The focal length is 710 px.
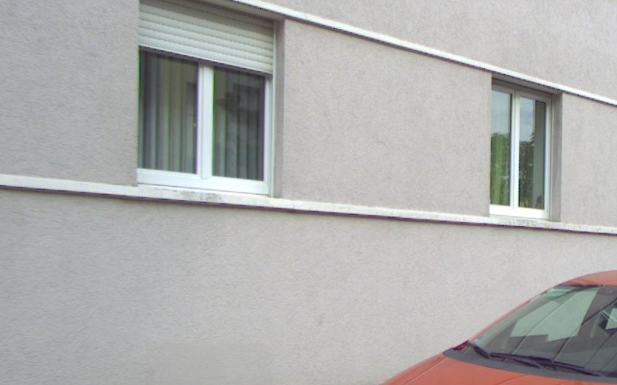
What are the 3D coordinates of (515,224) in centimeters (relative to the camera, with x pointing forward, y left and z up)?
(773, -230, -32)

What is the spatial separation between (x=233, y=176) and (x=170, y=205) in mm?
1039

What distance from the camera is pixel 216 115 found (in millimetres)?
6782

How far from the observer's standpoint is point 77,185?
551 cm

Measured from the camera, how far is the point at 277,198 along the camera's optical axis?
6.30 meters

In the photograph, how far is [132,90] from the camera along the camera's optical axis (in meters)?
6.47

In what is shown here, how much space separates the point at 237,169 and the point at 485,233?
270 centimetres

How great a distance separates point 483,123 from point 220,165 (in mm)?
2824

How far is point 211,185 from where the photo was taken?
6.22 m

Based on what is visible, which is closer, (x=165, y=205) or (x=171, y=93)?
(x=165, y=205)

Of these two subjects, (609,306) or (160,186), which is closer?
(609,306)

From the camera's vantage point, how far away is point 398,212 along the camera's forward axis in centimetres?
691

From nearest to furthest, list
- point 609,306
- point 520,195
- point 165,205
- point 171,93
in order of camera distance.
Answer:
1. point 609,306
2. point 165,205
3. point 171,93
4. point 520,195

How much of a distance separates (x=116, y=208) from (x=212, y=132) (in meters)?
1.36

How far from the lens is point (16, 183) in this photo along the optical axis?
17.5 ft

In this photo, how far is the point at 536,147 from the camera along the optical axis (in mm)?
8698

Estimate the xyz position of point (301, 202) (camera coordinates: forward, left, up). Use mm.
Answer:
(6403, 43, -87)

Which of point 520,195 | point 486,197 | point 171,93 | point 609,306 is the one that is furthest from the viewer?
point 520,195

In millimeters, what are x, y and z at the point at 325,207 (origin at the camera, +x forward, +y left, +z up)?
(6518, -166, -137)

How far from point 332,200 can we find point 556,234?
310cm

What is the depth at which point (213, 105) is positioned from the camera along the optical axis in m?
6.72

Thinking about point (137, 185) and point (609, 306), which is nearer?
point (609, 306)

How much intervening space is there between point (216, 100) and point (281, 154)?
85 centimetres
